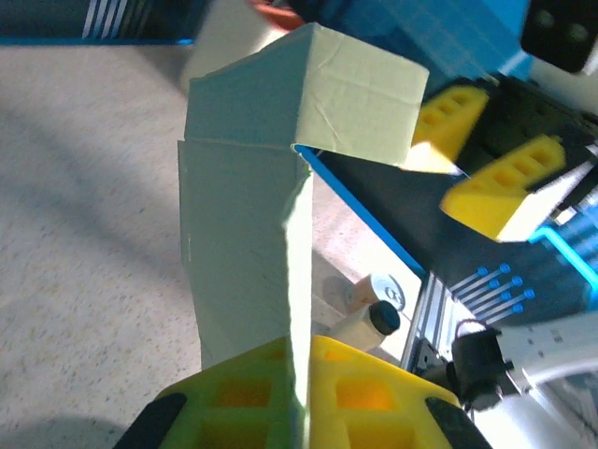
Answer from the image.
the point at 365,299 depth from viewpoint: 22 in.
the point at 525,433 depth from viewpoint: 27 in.
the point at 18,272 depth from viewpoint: 13 in.
